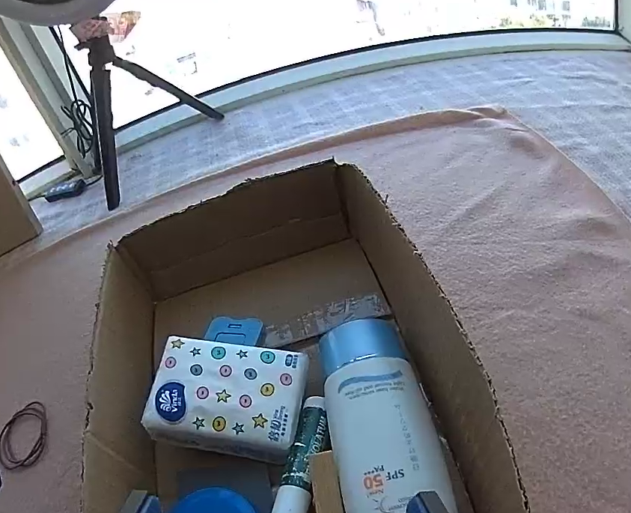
Q: Depth estimate for pixel (109, 162), please.
A: about 469mm
Q: Compare pixel (49, 425) with pixel (575, 407): which one is closer to the camera?
A: pixel (575, 407)
Q: Please compute the straight-line distance between pixel (212, 141) and pixel (109, 162).
A: about 127mm
Q: Tell me the distance from the viewpoint to pixel (349, 171).
A: about 292mm
